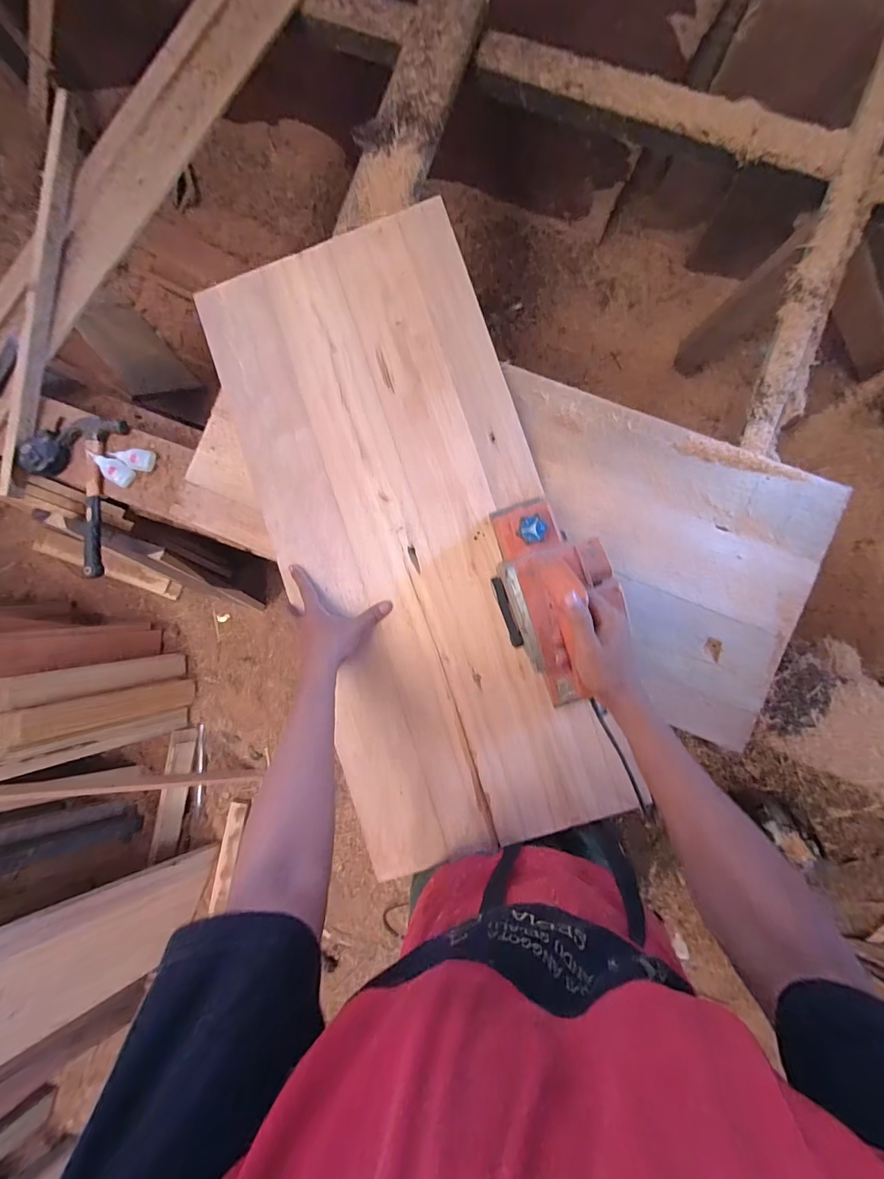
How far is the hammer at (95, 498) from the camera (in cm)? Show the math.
Edge pixels: (95, 419), (99, 578)
Real size across the view ~ 26.7 cm
Apparent size = sqrt((99 - 95)**2 + (578 - 419)**2) = 159 px
Focal length ~ 430 px
Depth = focal length * real size / apparent size = 430 * 26.7 / 159 = 72.2 cm
